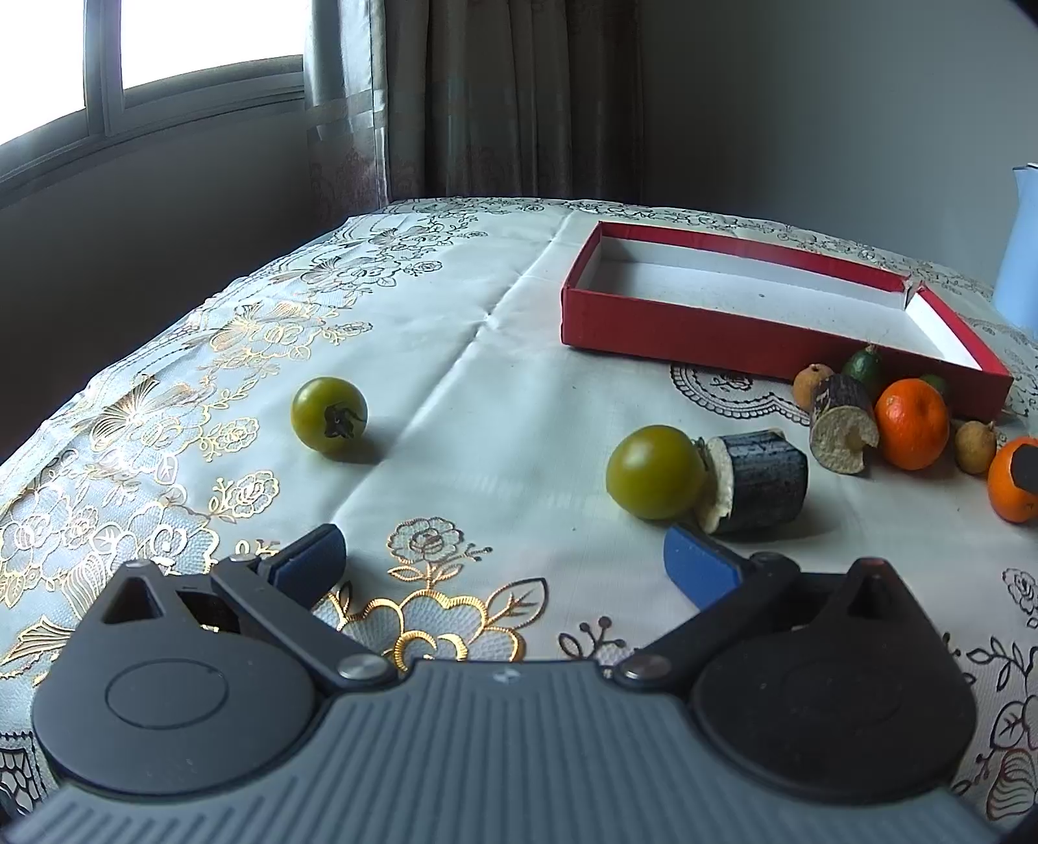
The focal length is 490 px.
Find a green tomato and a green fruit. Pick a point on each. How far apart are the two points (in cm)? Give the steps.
Green tomato: at (329, 408), depth: about 18.9 cm
Green fruit: at (657, 470), depth: about 15.3 cm
Difference across the image: about 12.3 cm
Depth difference = 18.9 - 15.3 = 3.6 cm
Total distance = sqrt(difference across the image^2 + depth difference^2) = sqrt(12.3^2 + 3.6^2) = 12.8 cm
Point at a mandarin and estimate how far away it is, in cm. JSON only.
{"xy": [909, 408], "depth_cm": 16.4}
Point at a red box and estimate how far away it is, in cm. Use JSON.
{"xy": [772, 329], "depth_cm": 21.8}
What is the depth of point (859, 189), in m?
0.829
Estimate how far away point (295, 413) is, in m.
0.190
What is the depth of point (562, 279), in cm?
36.0
